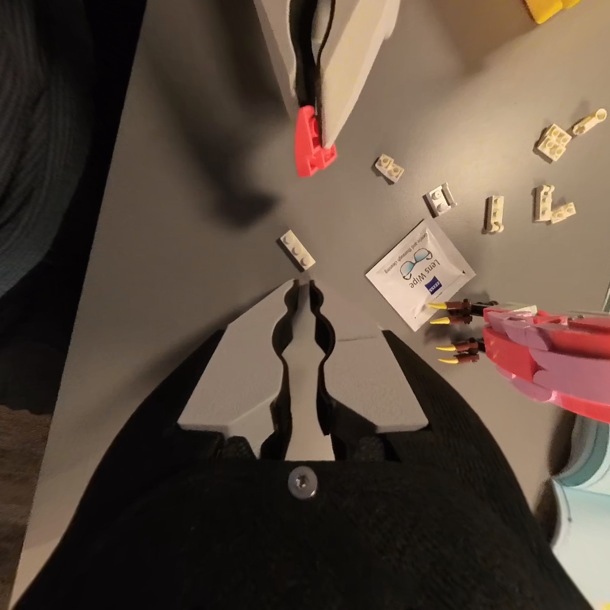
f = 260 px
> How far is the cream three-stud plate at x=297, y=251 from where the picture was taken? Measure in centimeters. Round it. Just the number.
15
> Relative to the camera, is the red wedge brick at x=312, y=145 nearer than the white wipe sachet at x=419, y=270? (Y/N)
Y.
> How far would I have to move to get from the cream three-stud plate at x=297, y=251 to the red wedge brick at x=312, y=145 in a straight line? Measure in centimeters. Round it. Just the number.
6
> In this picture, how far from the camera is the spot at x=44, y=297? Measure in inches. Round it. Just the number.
8
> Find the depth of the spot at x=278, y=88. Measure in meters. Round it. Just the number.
0.14
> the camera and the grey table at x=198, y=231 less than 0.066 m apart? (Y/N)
N.
